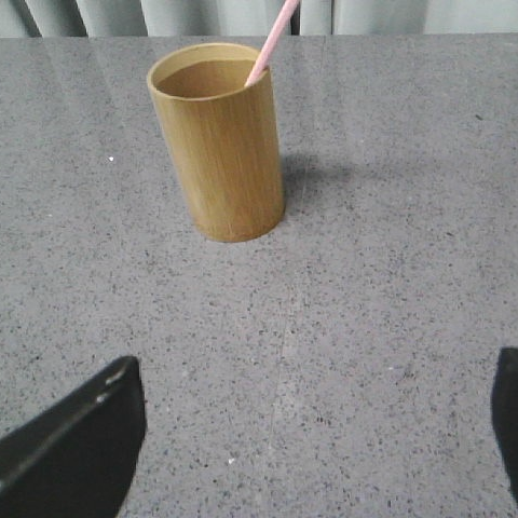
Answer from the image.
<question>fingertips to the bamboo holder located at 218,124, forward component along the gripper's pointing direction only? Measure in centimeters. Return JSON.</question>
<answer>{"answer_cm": 25.4}</answer>
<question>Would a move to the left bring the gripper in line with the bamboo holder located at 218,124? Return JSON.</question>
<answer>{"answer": true}</answer>
